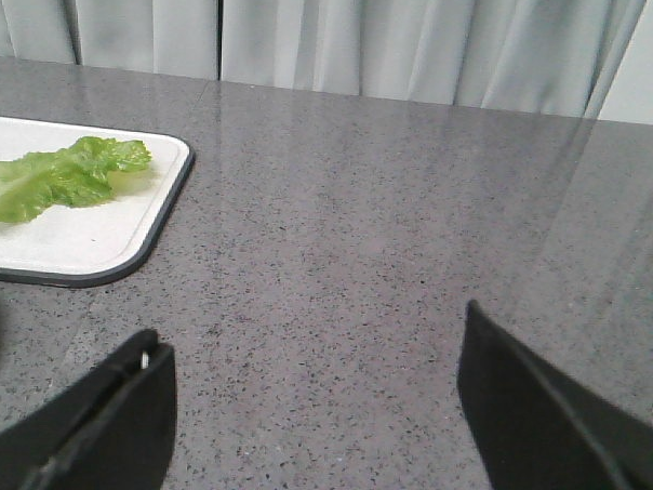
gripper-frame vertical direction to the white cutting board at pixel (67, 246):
down
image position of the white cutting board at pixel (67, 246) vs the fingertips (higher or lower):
higher
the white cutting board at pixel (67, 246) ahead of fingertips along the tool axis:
10.6 inches
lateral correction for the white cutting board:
left
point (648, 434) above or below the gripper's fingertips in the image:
below
